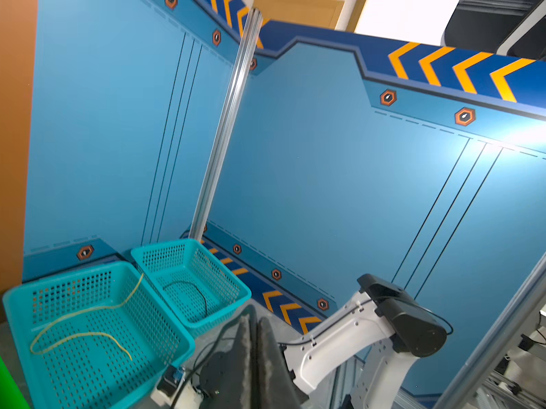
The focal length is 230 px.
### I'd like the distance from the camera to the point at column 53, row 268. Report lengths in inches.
22.2 in.

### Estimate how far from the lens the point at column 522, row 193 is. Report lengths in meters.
0.619 m.

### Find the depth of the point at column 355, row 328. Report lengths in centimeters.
39.3 cm.

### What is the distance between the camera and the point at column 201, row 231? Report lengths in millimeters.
1027 mm.

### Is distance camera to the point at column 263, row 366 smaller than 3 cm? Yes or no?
No.

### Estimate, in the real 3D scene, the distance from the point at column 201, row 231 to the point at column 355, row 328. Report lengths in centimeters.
78.8 cm.

